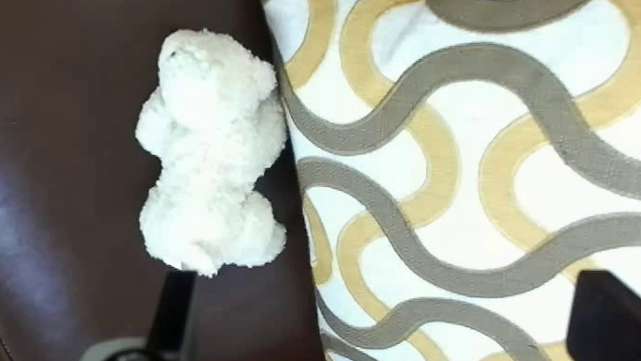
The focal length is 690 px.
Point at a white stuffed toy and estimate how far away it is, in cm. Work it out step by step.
Position in the image: (212, 153)
Edges: (211, 31), (211, 275)
Apparent size = 275 - 31 = 244 px
Physical size ≈ 16.5 cm
Depth = focal length * physical size / apparent size = 690 * 16.5 / 244 = 46.7 cm
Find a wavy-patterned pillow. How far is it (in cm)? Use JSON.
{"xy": [536, 168], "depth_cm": 39.0}
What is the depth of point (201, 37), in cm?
45.3
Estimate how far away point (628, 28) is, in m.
0.360
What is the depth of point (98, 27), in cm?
49.0
